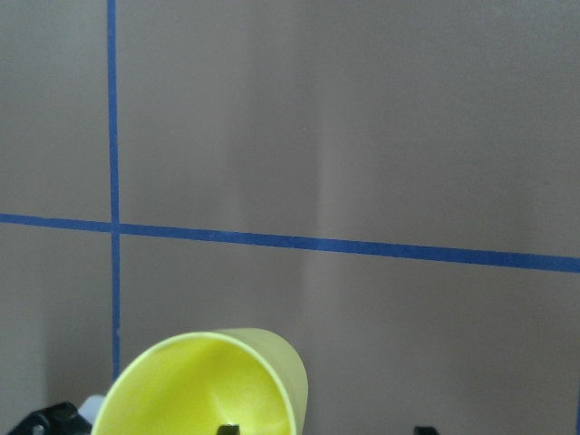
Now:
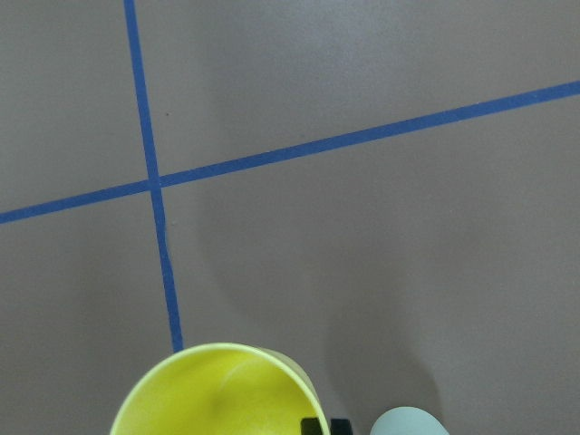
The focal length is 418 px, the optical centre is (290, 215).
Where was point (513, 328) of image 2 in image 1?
out of view
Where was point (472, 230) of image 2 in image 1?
out of view
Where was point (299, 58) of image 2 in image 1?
out of view
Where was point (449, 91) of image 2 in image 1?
out of view
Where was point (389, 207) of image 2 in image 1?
out of view
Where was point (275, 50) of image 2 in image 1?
out of view
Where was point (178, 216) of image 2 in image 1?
out of view
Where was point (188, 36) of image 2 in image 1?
out of view
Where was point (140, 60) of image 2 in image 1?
out of view
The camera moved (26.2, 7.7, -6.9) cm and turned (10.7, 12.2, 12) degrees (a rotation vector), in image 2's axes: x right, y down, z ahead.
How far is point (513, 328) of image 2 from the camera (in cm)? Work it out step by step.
In image 1: out of view, so can't triangulate
Depth ≈ 31.1 cm
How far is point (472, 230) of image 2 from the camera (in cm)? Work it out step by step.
In image 1: out of view, so can't triangulate
Depth ≈ 32.0 cm
